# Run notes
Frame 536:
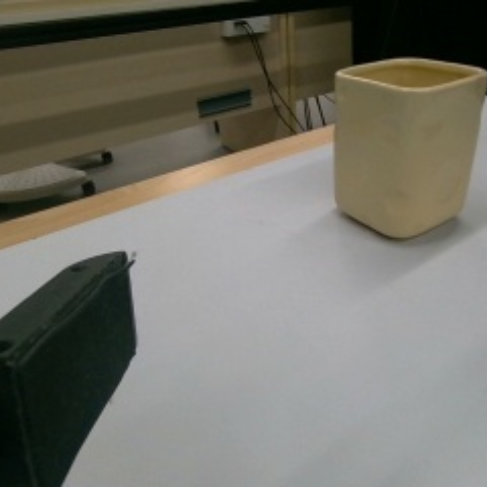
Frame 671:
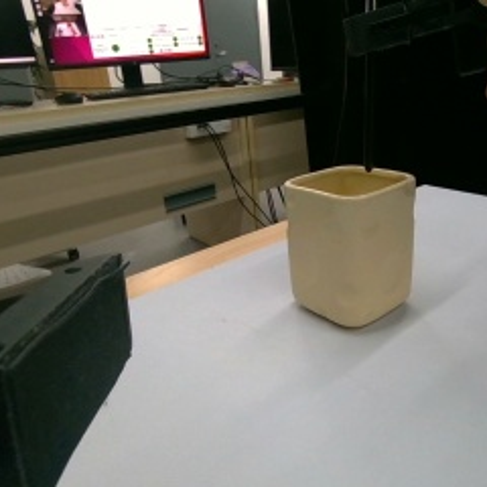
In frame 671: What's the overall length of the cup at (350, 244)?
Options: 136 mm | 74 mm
136 mm
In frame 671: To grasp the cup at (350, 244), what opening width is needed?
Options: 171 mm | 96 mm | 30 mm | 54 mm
96 mm
